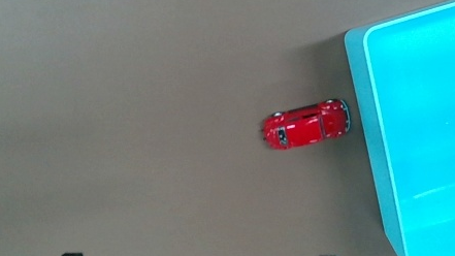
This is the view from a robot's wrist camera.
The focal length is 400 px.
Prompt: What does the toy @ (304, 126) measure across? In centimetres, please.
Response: 4.7

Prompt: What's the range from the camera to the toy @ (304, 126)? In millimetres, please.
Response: 493

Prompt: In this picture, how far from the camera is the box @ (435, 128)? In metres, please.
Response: 0.530

